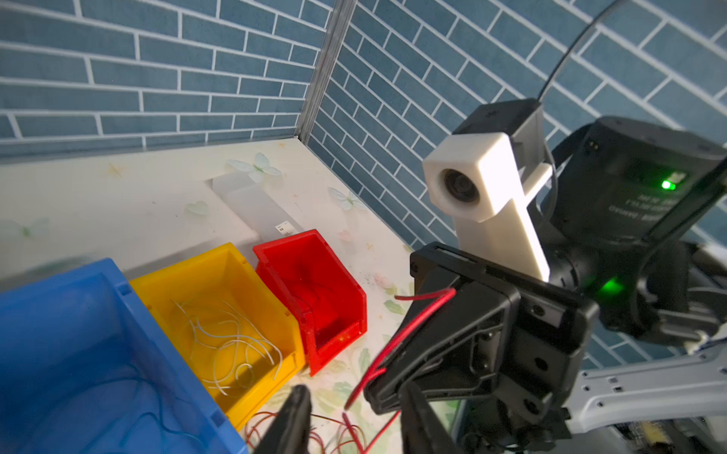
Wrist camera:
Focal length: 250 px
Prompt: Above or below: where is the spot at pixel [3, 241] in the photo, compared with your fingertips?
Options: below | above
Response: above

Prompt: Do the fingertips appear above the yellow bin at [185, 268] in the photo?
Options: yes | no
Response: no

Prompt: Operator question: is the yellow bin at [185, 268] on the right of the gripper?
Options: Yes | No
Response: No

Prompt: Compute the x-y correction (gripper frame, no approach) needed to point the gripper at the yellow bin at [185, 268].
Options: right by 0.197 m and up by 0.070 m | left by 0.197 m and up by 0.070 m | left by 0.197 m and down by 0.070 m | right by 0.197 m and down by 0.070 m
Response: left by 0.197 m and down by 0.070 m

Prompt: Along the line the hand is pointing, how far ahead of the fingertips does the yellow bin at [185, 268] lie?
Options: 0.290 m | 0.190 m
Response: 0.190 m

